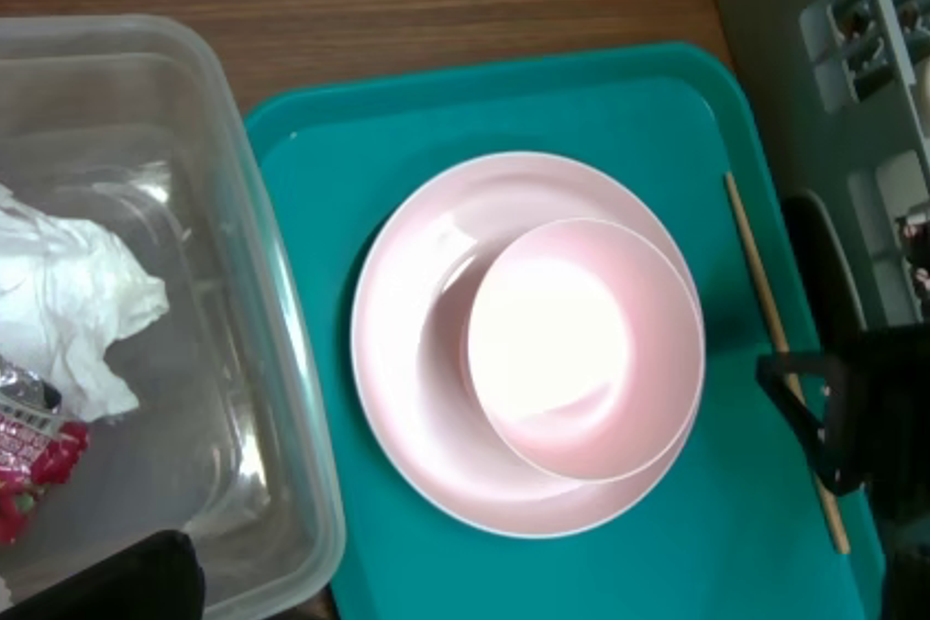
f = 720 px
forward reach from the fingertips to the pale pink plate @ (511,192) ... 280 mm
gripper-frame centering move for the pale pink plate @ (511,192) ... left: 17 mm, down: 29 mm
